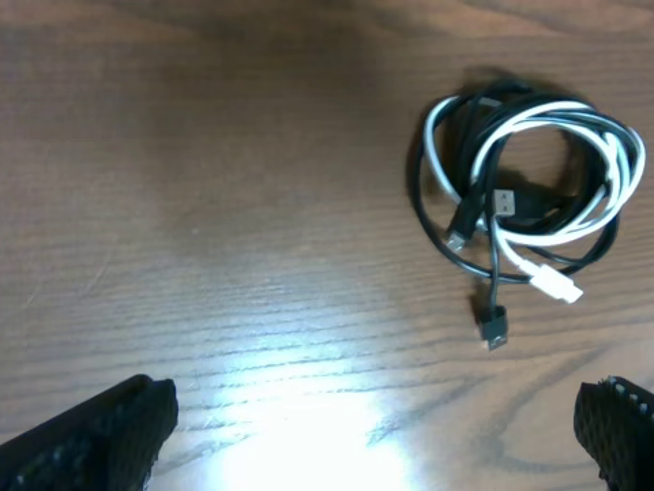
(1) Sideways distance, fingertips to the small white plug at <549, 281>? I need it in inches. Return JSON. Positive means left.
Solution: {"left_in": -3.1}
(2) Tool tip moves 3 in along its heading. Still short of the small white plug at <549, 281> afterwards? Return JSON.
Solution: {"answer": true}
